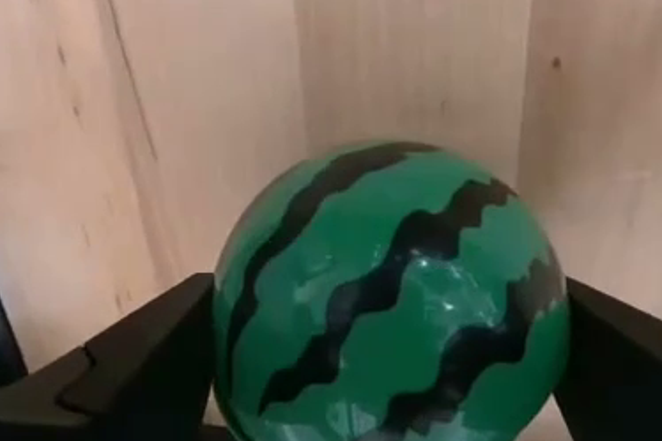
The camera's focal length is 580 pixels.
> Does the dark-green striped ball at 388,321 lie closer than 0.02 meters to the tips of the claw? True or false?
False
